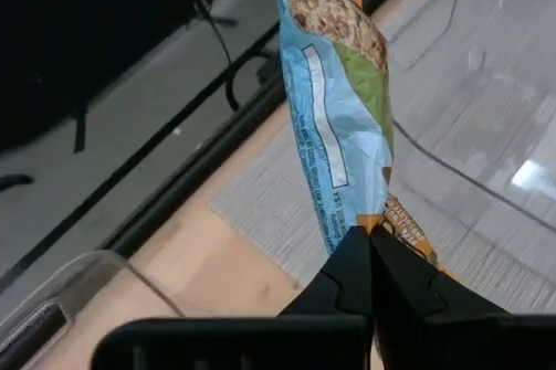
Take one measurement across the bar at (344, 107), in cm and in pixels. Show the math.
Actual size ≈ 3.1 cm
Endpoints: (291, 115), (388, 101)
Apparent size = √((388 − 291)² + (115 − 101)²) = 98 px
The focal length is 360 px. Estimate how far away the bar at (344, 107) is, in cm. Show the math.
Depth = focal length × actual size ÷ apparent size = 360 × 3.1 ÷ 98 = 11.4 cm
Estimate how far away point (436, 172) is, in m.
0.302
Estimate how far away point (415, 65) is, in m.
0.364
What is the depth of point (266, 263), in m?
0.298
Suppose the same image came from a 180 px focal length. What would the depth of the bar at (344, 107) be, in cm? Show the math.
Depth = focal length × actual size ÷ apparent size = 180 × 3.1 ÷ 98 = 5.7 cm
